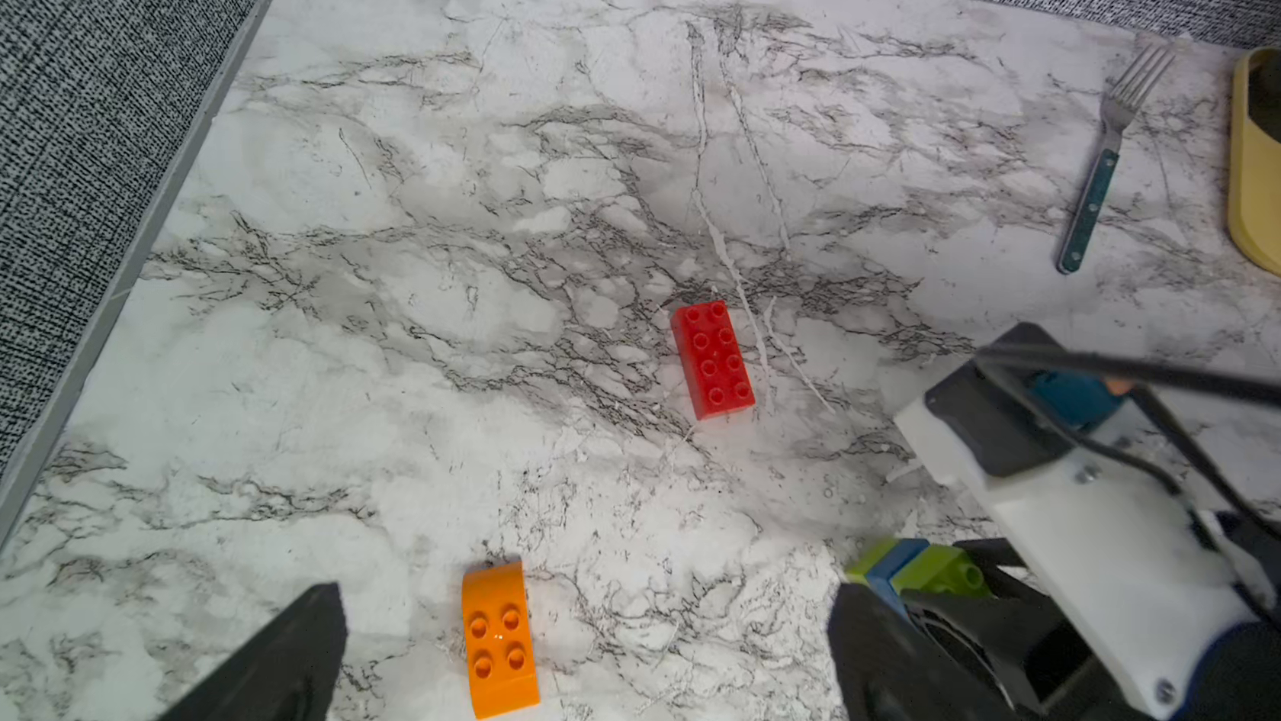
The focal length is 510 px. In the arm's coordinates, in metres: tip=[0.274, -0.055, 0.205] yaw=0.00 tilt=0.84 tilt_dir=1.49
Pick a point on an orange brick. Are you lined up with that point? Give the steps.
Orange brick: at (493, 590)
Going straight down, the gripper lands at: (546, 558)
Error right in the picture ≈ -0.026 m
Error up in the picture ≈ -0.013 m
Picture right, in the arm's axes = (cos(yaw), sin(yaw)) = (cos(0.00), sin(0.00)) = (1.000, 0.000)
Picture up, in the arm's axes = (-sin(yaw), cos(yaw)) = (0.000, 1.000)
Move = error right * picture right + error up * picture up = -0.026 * (1.000, 0.000) + (-0.013) * (0.000, 1.000) = (-0.026, -0.013) m
New position = tip + move = (0.274, -0.055) + (-0.026, -0.013) = (0.248, -0.068) m
Length of the move = sqrt((-0.026)^2 + (-0.013)^2) = 0.029 m
Lined up (within 0.02 m)? 0.029 >= 0.02, so no
